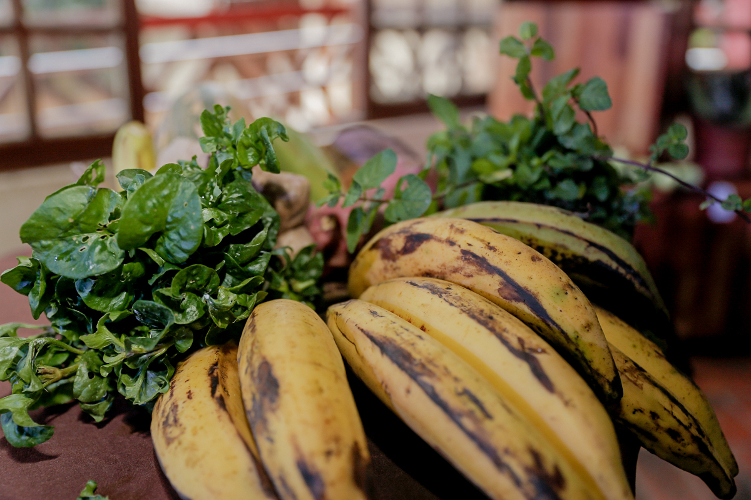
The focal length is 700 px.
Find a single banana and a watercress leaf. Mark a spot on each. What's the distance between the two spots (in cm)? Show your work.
Single banana: at (497, 285), depth ≈ 47.6 cm
Watercress leaf: at (75, 232), depth ≈ 46.2 cm
Gap across the image ≈ 28.2 cm
Depth gap = 47.6 - 46.2 = 1.4 cm
Total distance = sqrt(gap across the image^2 + depth gap^2) = sqrt(28.2^2 + 1.4^2) = 28.2 cm
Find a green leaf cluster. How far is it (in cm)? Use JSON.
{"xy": [513, 157], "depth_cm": 64.5}
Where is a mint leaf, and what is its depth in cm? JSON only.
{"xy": [409, 200], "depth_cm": 57.7}
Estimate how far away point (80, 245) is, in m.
0.458
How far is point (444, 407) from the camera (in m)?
0.408
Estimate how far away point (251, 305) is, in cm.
48.4
